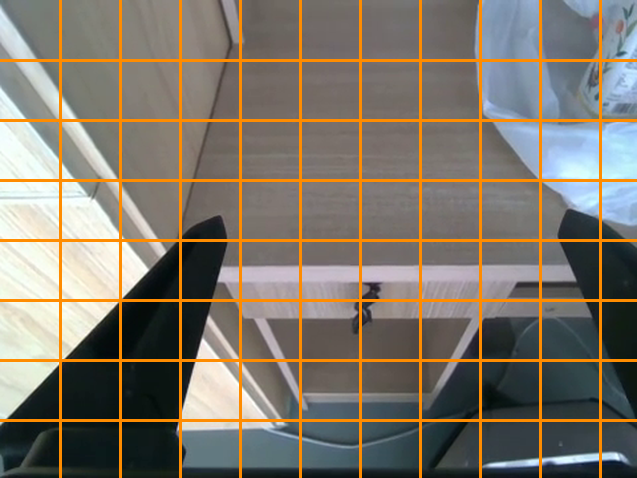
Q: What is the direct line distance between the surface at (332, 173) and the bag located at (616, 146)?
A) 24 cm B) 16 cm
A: A)
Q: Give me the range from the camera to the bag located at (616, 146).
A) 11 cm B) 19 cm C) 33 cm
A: C)
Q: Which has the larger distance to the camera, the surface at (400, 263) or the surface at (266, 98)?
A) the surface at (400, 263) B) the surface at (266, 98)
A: B)
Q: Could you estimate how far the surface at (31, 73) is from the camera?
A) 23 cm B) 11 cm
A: A)
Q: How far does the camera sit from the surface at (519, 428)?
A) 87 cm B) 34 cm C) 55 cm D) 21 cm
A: A)
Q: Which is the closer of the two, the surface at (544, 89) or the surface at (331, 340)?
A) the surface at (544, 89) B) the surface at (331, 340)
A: A)
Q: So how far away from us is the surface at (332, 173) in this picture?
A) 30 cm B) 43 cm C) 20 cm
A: B)
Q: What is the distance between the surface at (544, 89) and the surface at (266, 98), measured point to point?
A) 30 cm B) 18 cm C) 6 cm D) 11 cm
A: A)
